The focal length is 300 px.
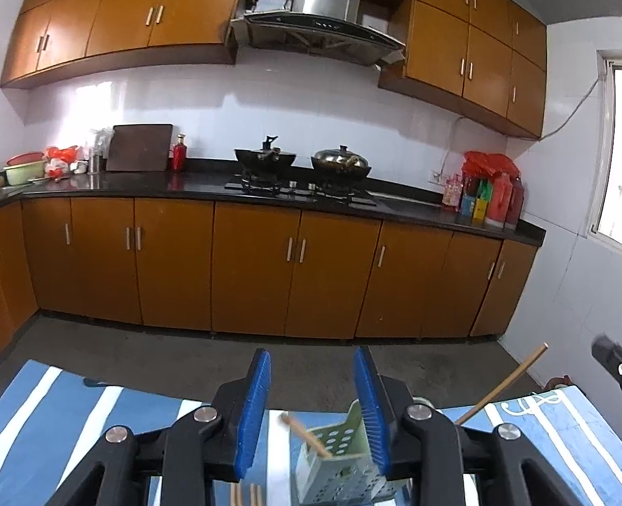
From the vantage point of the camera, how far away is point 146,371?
1.17 meters

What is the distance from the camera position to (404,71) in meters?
1.34

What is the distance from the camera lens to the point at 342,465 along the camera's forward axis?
0.21 meters

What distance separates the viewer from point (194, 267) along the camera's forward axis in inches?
52.32

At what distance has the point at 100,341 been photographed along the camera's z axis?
125.7 cm

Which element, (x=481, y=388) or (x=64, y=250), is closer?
(x=64, y=250)

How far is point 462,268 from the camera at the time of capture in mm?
1544

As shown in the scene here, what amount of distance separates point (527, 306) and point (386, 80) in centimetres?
169.5

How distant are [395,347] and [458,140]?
1.47 meters

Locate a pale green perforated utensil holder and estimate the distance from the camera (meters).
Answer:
(339, 472), 0.219 meters

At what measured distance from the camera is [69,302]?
1.27m

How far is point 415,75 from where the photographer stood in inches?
53.02

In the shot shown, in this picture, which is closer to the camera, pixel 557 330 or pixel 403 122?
pixel 557 330

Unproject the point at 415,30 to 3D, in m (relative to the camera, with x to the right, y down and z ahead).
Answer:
(0.557, -1.224, 1.253)

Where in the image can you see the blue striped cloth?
[44,427]

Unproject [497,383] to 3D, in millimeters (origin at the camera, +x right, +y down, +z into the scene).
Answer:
(1094, 738, 1408)

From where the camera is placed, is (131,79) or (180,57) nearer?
(180,57)

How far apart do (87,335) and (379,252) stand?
160.4cm

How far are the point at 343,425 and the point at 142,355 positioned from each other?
1.34 meters
